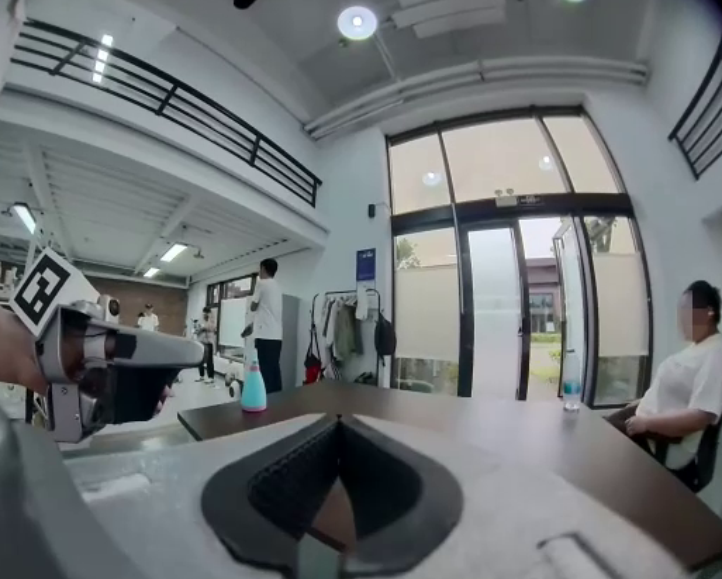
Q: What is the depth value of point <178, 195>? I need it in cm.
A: 199.4cm
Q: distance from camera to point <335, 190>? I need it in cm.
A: 345.1cm
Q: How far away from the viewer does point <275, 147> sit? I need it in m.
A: 2.678m
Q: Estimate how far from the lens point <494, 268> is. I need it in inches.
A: 98.6in
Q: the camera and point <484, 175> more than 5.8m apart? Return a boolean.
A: False
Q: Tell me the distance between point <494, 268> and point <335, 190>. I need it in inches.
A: 104.9in
